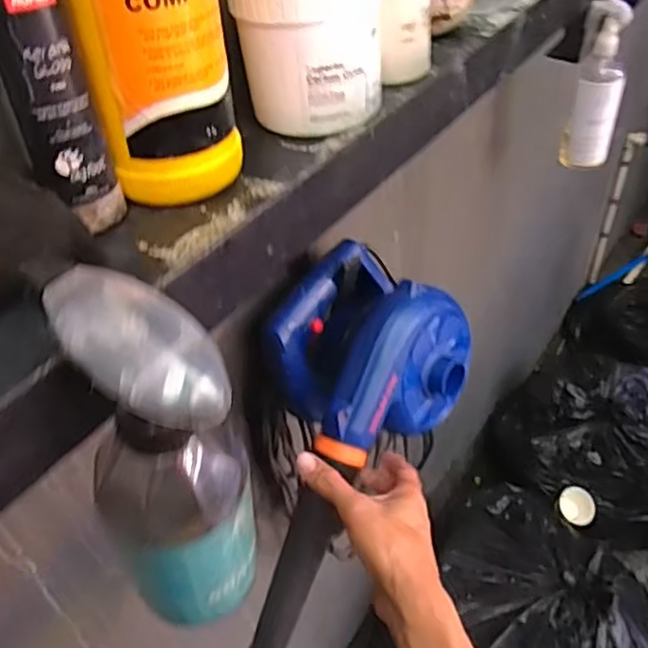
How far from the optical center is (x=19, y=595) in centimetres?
52.1

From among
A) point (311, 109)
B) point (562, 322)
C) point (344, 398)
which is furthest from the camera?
point (562, 322)

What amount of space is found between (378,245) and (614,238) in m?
1.590

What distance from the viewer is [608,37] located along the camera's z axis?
842 millimetres

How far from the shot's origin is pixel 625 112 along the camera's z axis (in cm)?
174.8

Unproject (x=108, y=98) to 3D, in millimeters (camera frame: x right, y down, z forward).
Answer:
(-116, -122, 351)

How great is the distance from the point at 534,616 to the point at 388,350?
0.858 metres

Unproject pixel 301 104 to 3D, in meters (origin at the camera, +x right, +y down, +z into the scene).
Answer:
(-0.015, -0.145, 0.426)

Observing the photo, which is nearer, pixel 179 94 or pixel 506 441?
pixel 179 94

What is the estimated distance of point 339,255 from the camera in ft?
2.074

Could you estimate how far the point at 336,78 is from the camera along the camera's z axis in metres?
0.419

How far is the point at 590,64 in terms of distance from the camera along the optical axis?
34.22 inches

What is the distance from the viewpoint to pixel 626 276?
221.0cm

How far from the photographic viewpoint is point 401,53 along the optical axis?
18.64 inches

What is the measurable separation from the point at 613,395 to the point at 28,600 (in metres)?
1.297

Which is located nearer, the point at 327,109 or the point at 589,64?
the point at 327,109

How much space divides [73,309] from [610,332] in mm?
1855

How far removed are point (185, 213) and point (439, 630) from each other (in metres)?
0.309

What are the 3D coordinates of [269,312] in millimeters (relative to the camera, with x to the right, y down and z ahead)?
(-51, -11, 614)

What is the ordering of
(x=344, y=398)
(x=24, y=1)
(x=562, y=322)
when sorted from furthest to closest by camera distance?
1. (x=562, y=322)
2. (x=344, y=398)
3. (x=24, y=1)

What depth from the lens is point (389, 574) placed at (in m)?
0.456

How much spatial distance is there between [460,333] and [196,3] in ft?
1.357

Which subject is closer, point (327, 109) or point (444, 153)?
point (327, 109)
